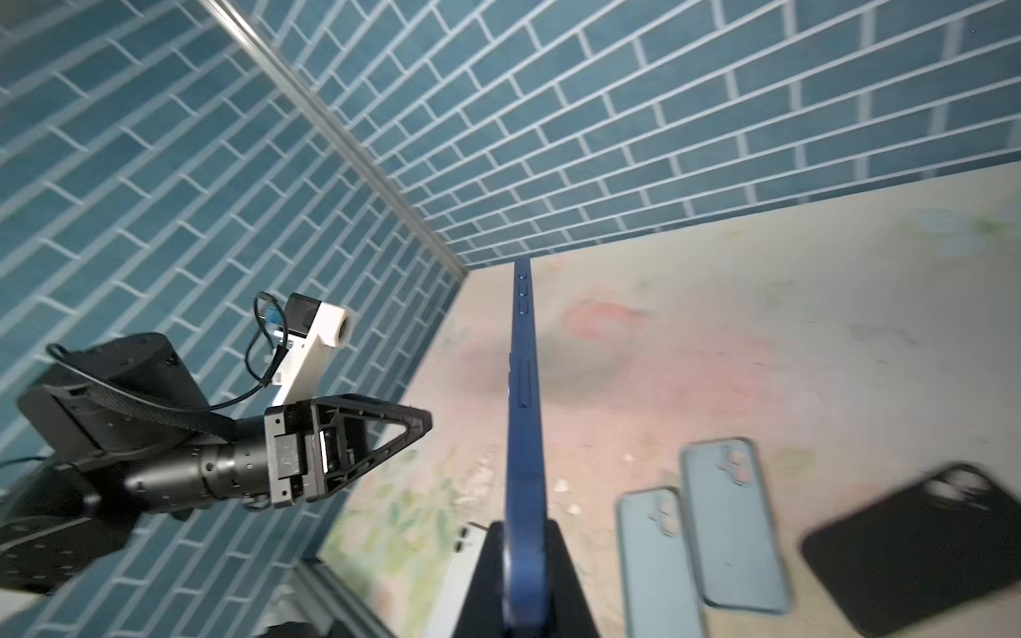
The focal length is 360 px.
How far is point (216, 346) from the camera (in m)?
0.636
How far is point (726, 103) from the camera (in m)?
0.479
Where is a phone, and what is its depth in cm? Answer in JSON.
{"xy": [728, 517], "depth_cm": 37.1}
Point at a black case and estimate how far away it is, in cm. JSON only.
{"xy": [920, 552], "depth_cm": 28.4}
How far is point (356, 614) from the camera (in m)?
0.564
